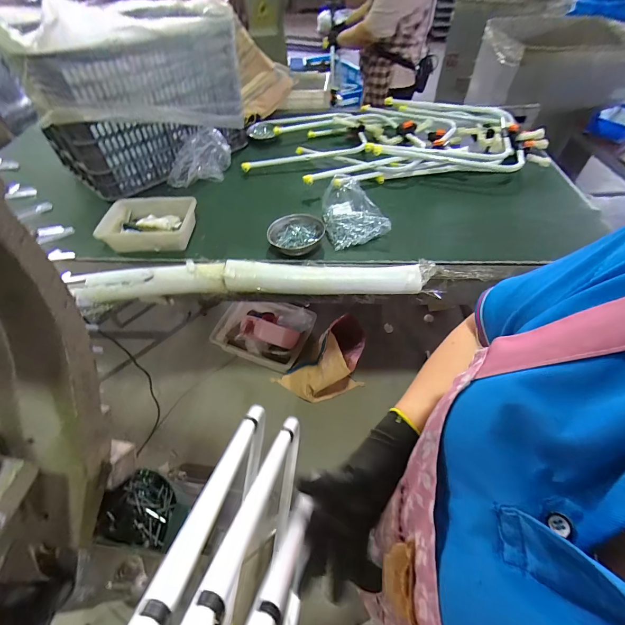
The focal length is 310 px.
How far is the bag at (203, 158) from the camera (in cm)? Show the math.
Endpoints: (172, 163), (231, 163)
True size: about 18.9 cm
Apparent size = 231 - 172 = 59 px
Distance from the camera = focal length * true size / apparent size = 310 * 18.9 / 59 = 99.3 cm
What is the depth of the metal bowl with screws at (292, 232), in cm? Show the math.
Endpoints: (266, 234), (324, 234)
True size: about 15.5 cm
Apparent size = 324 - 266 = 58 px
Distance from the camera = focal length * true size / apparent size = 310 * 15.5 / 58 = 82.8 cm
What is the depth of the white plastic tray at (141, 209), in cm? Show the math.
Endpoints: (95, 227), (195, 225)
True size: about 27.1 cm
Apparent size = sqrt((195 - 95)^2 + (227 - 225)^2) = 100 px
Distance from the camera = focal length * true size / apparent size = 310 * 27.1 / 100 = 84.0 cm
